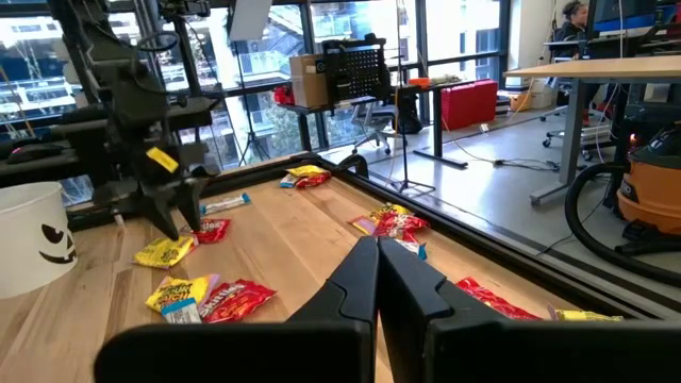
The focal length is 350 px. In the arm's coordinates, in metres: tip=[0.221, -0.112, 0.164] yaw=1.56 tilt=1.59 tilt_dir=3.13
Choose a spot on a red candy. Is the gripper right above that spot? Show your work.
Red candy: pixel (237, 297)
Going straight down, the gripper lands: below the picture
Offset right in the picture ~ -0.148 m
Offset up in the picture ~ 0.221 m
Picture right, in the arm's axes = (cos(yaw), sin(yaw)) = (cos(1.56), sin(1.56)) = (0.011, 1.000)
Picture up, in the arm's axes = (-sin(yaw), cos(yaw)) = (-1.000, 0.011)
Move = offset right * picture right + offset up * picture up = -0.148 * (0.011, 1.000) + 0.221 * (-1.000, 0.011) = (-0.223, -0.146) m
New position = tip + move = (0.221, -0.112) + (-0.223, -0.146) = (-0.002, -0.258) m
Distance to move = sqrt((-0.223)**2 + (-0.146)**2) = 0.267 m
Lined up (within 0.02 m)? 0.267 >= 0.02, so no
